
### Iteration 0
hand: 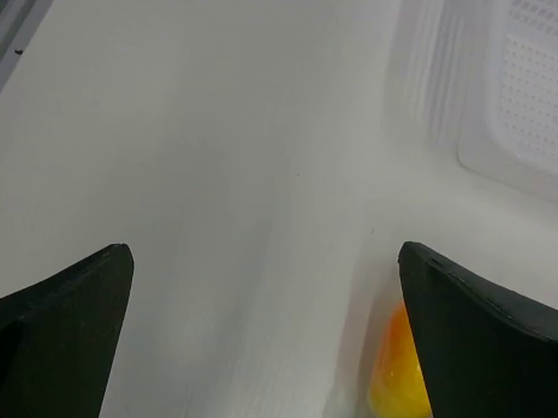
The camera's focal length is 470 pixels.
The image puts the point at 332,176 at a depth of 0.44 meters.
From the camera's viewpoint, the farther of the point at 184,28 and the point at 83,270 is the point at 184,28.
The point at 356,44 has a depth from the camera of 0.49 meters.
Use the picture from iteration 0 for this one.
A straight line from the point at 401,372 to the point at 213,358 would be 0.14 meters long.

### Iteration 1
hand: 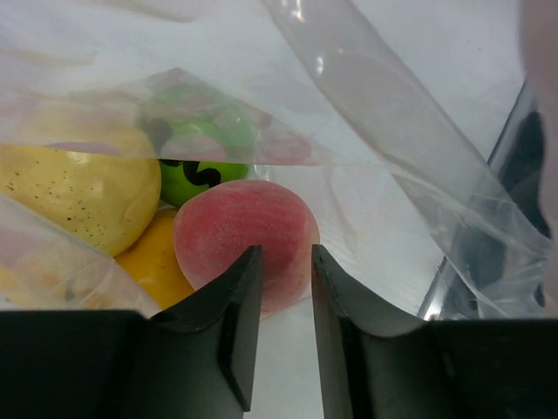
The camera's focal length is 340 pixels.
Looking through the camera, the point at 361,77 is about 0.31 meters away.

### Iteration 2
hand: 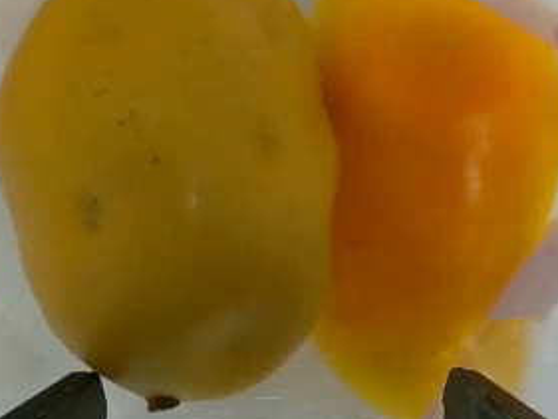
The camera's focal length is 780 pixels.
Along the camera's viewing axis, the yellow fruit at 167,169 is 0.12 meters out.
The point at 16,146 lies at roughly 0.14 meters from the camera.
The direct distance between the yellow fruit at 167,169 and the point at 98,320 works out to 0.03 meters.
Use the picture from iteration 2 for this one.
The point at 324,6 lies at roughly 0.19 meters from the camera.
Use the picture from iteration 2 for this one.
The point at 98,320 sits 0.13 meters from the camera.
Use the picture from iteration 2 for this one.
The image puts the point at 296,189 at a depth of 0.14 meters.
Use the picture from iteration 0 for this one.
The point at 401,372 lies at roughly 0.35 meters from the camera.
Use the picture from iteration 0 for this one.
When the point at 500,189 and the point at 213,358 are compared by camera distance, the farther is the point at 500,189.
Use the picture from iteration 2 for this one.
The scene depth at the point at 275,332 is 0.14 meters.
